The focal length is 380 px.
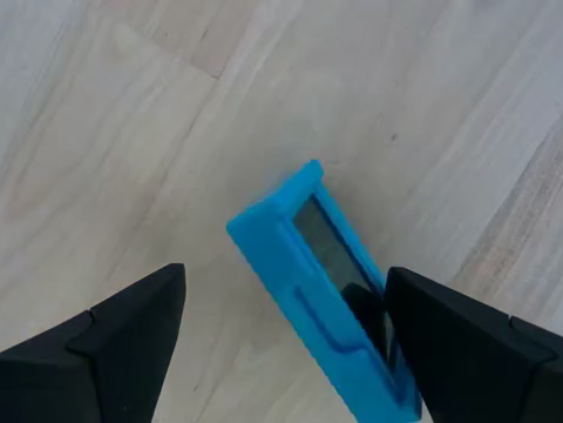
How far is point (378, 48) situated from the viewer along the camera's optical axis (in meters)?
0.112

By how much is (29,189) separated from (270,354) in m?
0.091

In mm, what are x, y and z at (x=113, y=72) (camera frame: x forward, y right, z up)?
(107, -49, 41)

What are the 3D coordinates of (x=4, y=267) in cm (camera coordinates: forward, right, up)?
(11.1, -8.7, -1.8)

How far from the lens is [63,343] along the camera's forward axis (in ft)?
0.192

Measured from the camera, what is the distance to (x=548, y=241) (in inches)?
4.82

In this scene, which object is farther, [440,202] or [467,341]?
[440,202]

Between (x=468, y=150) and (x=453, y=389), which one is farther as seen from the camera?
(x=468, y=150)

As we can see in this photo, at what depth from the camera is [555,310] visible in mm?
125

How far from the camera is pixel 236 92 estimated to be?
11.0 cm

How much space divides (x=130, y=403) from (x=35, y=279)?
0.219 ft

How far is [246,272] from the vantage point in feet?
0.384

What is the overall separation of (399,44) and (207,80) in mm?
56

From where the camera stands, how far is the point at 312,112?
113 millimetres

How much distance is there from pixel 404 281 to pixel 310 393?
5.3 cm

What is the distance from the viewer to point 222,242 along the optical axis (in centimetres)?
11.5
